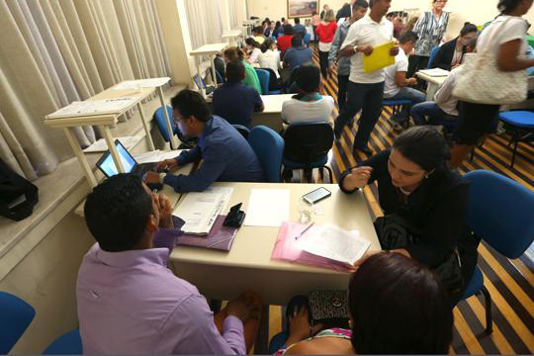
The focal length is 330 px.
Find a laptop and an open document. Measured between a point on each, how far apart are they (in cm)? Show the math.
Laptop: at (126, 161), depth ≈ 171.1 cm
Open document: at (333, 243), depth ≈ 123.6 cm
Difference across the image ≈ 102.7 cm
Depth difference = 171.1 - 123.6 = 47.5 cm
Total distance = sqrt(difference across the image^2 + depth difference^2) = sqrt(102.7^2 + 47.5^2) = 113.2 cm
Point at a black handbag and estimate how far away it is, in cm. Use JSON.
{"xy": [404, 238], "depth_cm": 131.3}
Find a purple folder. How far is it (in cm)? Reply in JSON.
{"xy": [213, 237], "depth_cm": 130.2}
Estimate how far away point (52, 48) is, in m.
1.708
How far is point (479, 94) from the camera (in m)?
1.872
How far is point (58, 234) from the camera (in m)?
1.524
